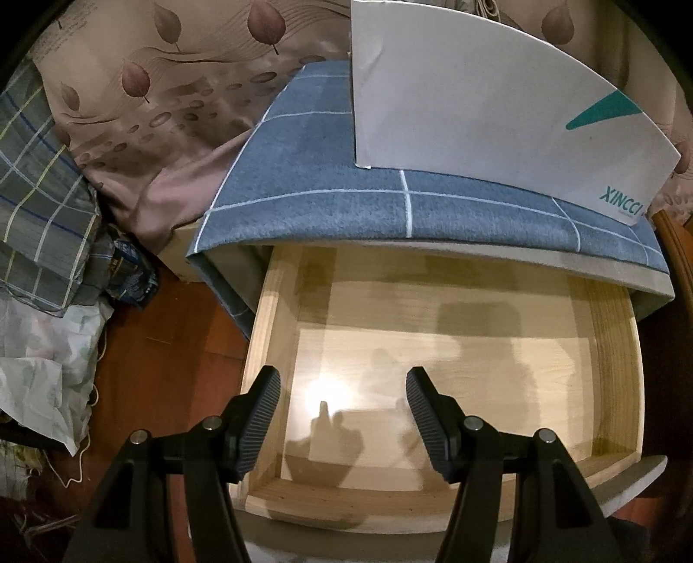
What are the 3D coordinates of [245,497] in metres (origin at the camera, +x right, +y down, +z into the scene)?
(-0.067, 0.137, 0.136)

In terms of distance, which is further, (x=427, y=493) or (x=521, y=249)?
(x=427, y=493)

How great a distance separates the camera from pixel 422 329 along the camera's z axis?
0.854ft

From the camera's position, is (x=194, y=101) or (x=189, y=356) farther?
(x=189, y=356)

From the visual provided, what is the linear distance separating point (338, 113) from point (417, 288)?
197 millimetres

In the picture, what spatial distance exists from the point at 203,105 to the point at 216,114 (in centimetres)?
3.5

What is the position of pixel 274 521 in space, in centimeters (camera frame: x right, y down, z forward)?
(-4.6, 14.9, 12.7)

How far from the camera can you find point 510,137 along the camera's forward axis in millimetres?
119

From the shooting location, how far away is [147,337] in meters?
0.61

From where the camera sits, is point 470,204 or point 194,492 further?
point 470,204

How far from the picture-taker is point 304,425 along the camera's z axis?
224mm

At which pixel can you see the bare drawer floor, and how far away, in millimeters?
(497, 381), 231 millimeters

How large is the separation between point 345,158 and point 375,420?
0.723 ft

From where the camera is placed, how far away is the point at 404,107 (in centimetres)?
11.9

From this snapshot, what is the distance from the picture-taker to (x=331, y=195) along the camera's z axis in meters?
0.14

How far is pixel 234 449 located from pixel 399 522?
0.14 m

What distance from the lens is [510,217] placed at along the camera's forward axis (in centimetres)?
13.4

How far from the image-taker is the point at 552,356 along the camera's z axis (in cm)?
23.5
